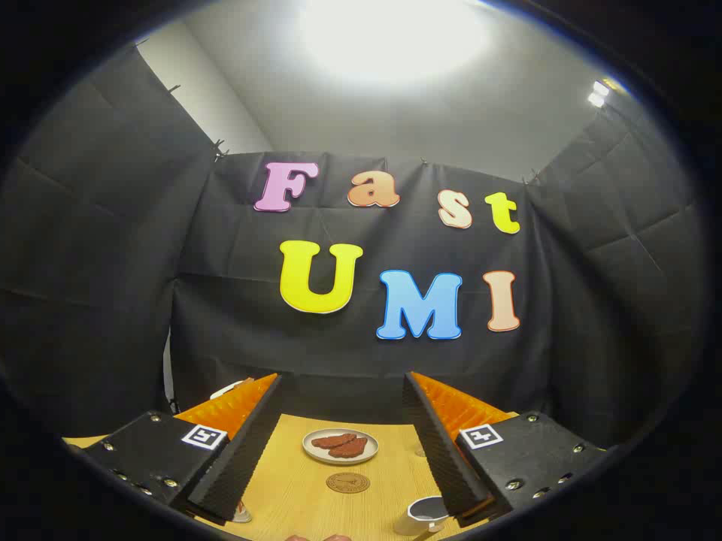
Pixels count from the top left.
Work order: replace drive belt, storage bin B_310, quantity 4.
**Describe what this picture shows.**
A wide-angle view past two open gripper jaws shows a wooden table with a few items on it, in front of a black cloth backdrop decorated with colorful letters.

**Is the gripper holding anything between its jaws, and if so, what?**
No, the gripper's jaws are open and nothing is held between them.

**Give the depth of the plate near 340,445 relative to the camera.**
Roughly 468 millimeters

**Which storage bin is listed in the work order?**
The storage bin listed is B_310.

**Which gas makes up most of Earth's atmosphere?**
Nitrogen makes up most of Earth's atmosphere.

